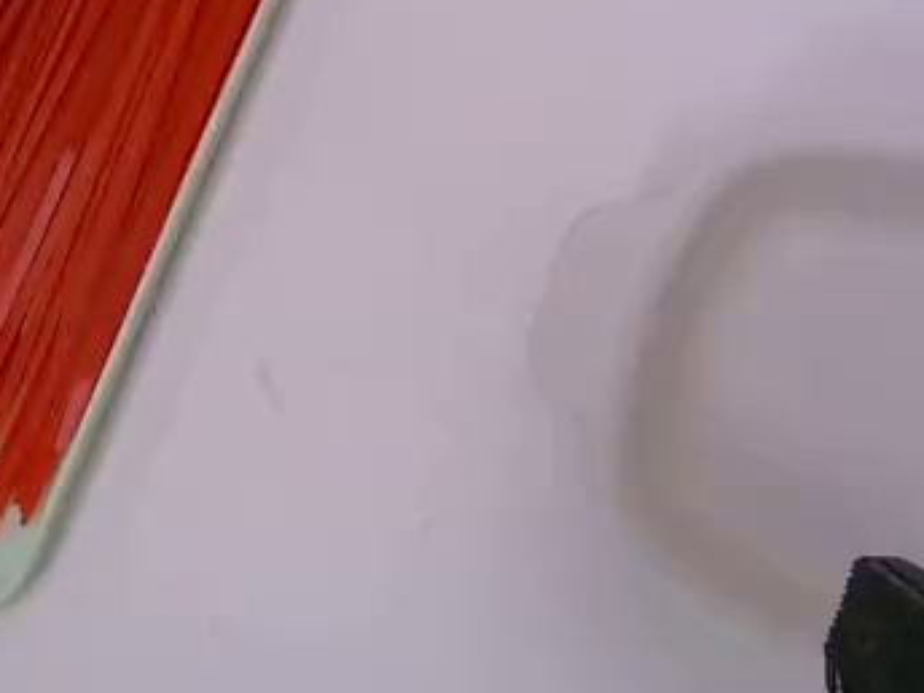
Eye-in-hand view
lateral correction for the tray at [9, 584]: left
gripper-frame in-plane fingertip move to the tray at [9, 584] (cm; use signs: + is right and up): [-11, -20]
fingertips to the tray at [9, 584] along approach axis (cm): 21
